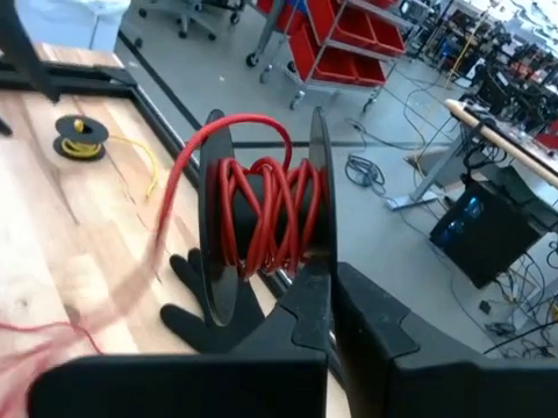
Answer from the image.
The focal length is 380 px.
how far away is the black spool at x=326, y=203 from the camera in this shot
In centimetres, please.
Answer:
11.0 centimetres
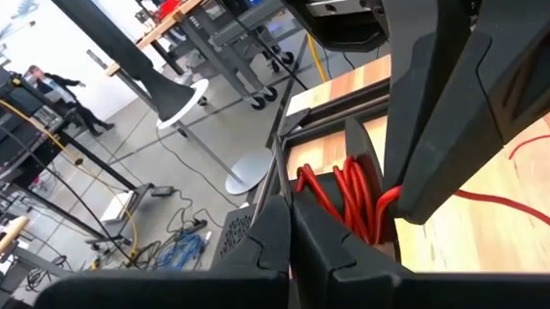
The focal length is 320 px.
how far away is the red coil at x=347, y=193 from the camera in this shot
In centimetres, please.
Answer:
11.6 centimetres
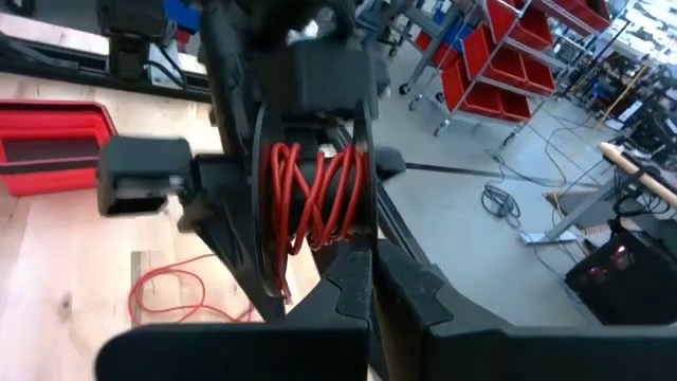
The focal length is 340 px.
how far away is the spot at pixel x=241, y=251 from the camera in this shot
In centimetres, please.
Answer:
17.7 centimetres
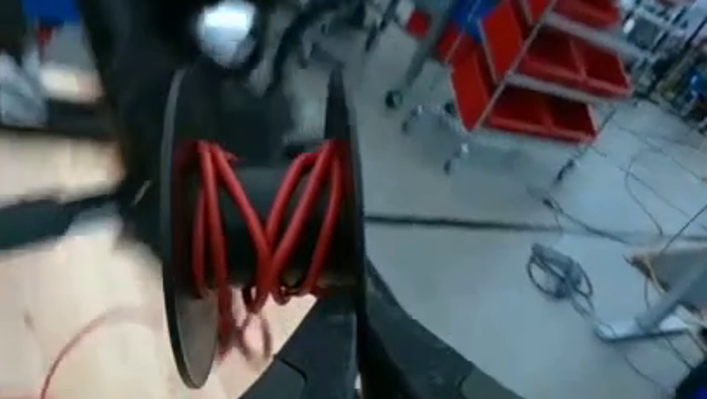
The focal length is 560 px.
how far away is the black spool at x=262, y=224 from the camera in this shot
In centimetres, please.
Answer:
11.8 centimetres
